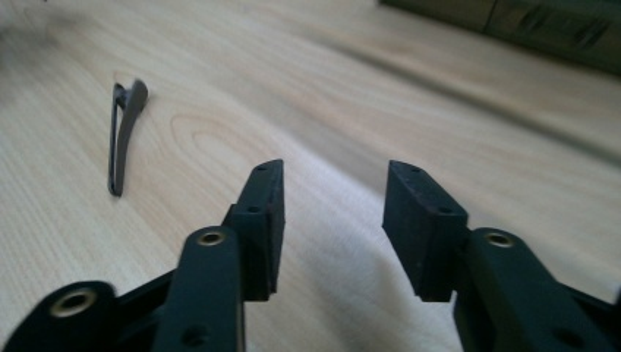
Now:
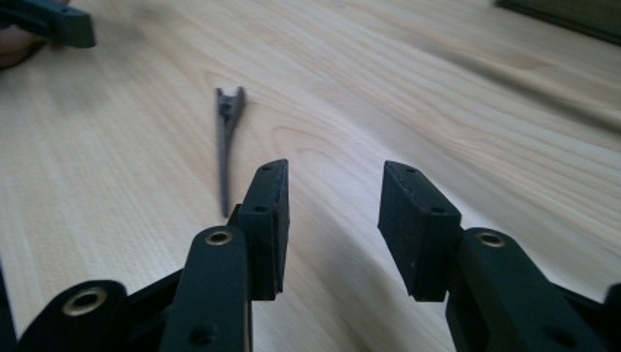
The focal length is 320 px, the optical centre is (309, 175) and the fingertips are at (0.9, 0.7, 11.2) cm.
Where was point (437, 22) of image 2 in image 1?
[330, 20]
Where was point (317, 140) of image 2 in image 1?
[212, 124]
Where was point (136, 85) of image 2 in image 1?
[43, 87]
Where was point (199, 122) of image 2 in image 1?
[102, 116]
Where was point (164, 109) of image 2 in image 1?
[69, 107]
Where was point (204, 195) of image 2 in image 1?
[99, 180]
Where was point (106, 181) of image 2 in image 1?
[1, 175]
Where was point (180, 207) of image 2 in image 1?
[75, 192]
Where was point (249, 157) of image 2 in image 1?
[147, 143]
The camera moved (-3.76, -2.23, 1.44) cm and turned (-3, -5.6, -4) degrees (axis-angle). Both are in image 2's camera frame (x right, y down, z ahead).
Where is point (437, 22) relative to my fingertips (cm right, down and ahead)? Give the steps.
Same point in image 1: (330, 20)
Lens distortion: small
With the camera's turn undone = (330, 20) rotated by (3, 5.6, 4) degrees = (375, 0)
Disparity in x = 375 - 437 = -62 px
Pixels from centre = 375 - 309 = 66 px
Depth = (focal length · move right - pixels from centre · move ahead) / disparity = (320 · (-3.76) - 66 · 1.44) / (-62) = (-1203.2 - 95.04) / (-62) = -1298.24 / (-62) = 20.9 cm
Right of the camera = (x - centre x) · depth / focal length = (437 - 309) · 20.9 / 320 = 8.4 cm
Down from the camera = (y - centre y) · depth / focal length = (22 - 175) · 20.9 / 320 = -10.0 cm
From the fingertips = (right, down, depth) - fingertips = (8.4, -10.0, 20.9) - (0.9, 0.7, 11.2) = (7.5, -10.7, 9.7) cm
Would closing now pinch that exact spot? no
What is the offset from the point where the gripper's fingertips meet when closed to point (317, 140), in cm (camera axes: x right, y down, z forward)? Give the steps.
Same point in image 1: (212, 124)
Lens distortion: small
With the camera's turn undone = (212, 124) rotated by (3, 5.6, 4) degrees = (249, 103)
Disparity in x = 249 - 317 = -68 px
Pixels from centre = 249 - 309 = -60 px
Depth = (focal length · move right - pixels from centre · move ahead) / disparity = (320 · (-3.76) - (-60) · 1.44) / (-68) = (-1203.2 - (-86.4)) / (-68) = -1116.8 / (-68) = 16.4 cm
Right of the camera = (x - centre x) · depth / focal length = (317 - 309) · 16.4 / 320 = 0.4 cm
Down from the camera = (y - centre y) · depth / focal length = (140 - 175) · 16.4 / 320 = -1.8 cm
From the fingertips = (right, down, depth) - fingertips = (0.4, -1.8, 16.4) - (0.9, 0.7, 11.2) = (-0.5, -2.5, 5.2) cm
Would closing now pinch that exact spot? no
